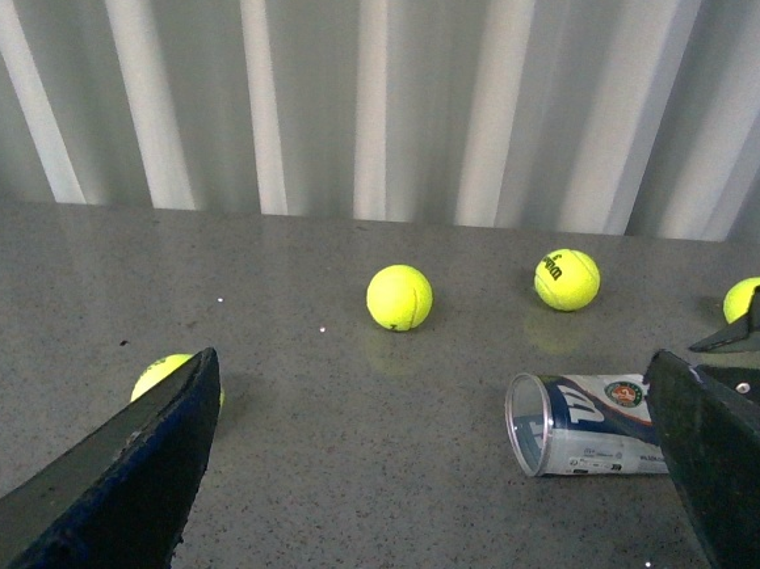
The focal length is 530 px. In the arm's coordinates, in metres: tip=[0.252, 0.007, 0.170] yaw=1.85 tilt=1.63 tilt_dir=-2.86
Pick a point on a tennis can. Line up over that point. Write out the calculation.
Tennis can: pixel (586, 424)
Where the gripper would land: below the picture
Offset right in the picture ≈ 0.140 m
Offset up in the picture ≈ 0.195 m
Picture right, in the arm's axes = (cos(yaw), sin(yaw)) = (cos(1.85), sin(1.85)) = (-0.276, 0.961)
Picture up, in the arm's axes = (-sin(yaw), cos(yaw)) = (-0.961, -0.276)
Move = offset right * picture right + offset up * picture up = 0.140 * (-0.276, 0.961) + 0.195 * (-0.961, -0.276) = (-0.226, 0.081) m
New position = tip + move = (0.252, 0.007) + (-0.226, 0.081) = (0.026, 0.088) m
Length of the move = sqrt((-0.226)^2 + 0.081^2) = 0.240 m
Lined up already (within 0.02 m)? 0.240 >= 0.02, so no
